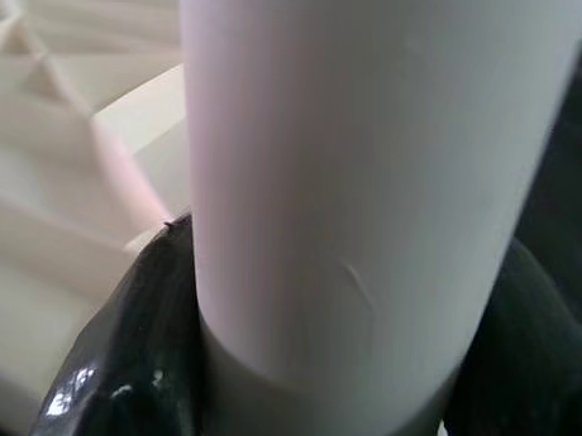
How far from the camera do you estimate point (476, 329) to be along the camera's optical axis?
2.56 inches

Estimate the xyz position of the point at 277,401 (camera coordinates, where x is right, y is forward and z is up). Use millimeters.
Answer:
(-2, 62, -22)

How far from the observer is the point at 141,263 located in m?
0.069

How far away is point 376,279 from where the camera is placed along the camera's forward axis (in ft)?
0.176

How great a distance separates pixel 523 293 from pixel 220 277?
0.036 m

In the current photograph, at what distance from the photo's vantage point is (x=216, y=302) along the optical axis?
0.200ft

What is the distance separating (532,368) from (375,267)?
0.072ft

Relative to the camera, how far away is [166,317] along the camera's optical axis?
2.46 inches

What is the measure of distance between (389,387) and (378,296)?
1.3cm

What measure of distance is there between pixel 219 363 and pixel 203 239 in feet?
0.055

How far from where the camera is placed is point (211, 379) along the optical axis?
6.7cm

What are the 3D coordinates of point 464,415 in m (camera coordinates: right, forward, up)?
(0.021, 0.065, -0.024)

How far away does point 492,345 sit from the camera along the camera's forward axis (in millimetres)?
62

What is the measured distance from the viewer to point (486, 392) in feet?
0.203

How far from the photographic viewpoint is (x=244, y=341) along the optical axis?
0.060m

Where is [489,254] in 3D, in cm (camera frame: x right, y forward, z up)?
(2.2, 5.8, -0.4)

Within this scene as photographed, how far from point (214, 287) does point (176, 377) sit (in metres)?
0.011
